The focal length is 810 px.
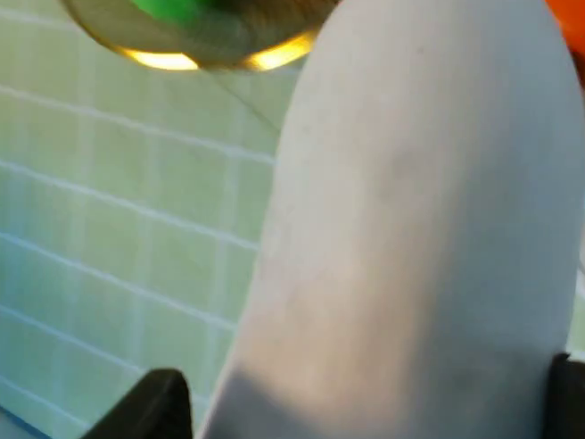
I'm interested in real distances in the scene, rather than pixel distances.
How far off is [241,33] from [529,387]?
27.5cm

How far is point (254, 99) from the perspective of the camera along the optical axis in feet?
1.261

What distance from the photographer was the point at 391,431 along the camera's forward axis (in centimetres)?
9.8

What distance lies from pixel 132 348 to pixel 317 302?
0.361 m

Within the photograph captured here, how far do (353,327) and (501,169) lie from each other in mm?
29

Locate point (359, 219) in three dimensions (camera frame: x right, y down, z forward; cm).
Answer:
(0.9, 0.0, 10.5)

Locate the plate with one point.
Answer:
[163, 60]

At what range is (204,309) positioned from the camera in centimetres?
41.6

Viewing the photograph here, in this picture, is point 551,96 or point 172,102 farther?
point 172,102

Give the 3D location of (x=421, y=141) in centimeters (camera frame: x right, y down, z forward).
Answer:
(1.7, -1.0, 10.6)

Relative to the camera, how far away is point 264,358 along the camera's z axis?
10.7 centimetres

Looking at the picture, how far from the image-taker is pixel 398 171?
10.5cm

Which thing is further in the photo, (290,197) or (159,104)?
(159,104)

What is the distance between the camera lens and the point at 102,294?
0.458 metres

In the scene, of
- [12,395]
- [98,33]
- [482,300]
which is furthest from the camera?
[12,395]

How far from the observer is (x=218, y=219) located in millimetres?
405

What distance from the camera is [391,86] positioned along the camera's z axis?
11.0 centimetres

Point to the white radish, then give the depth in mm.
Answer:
(413,237), 102 mm

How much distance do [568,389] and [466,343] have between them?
15mm
